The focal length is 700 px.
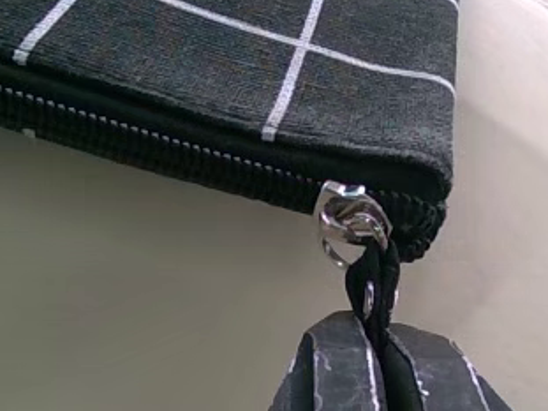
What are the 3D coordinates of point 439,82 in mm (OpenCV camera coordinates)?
(30, -22, 127)

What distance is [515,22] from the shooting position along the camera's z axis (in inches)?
7.40

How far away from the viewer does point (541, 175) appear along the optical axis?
0.153 m

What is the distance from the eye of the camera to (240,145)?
106 mm

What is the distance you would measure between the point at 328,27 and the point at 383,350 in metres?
0.074

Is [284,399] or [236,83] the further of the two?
[236,83]

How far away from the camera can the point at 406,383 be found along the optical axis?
0.071 m

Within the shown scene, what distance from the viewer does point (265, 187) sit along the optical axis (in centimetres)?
10.8

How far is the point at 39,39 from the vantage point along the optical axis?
113 millimetres

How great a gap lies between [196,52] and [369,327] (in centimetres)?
5.7

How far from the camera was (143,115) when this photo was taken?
10.7 centimetres

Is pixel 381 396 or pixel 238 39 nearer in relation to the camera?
pixel 381 396

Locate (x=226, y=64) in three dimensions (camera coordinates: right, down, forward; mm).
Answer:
(-8, -23, 118)

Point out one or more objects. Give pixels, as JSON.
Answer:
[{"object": "shiny silver metal ring", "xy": [351, 217]}]

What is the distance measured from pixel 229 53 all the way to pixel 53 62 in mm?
29

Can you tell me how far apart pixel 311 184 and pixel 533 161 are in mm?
73

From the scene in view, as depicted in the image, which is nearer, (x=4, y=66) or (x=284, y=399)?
(x=284, y=399)

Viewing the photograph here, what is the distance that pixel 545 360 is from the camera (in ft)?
0.398
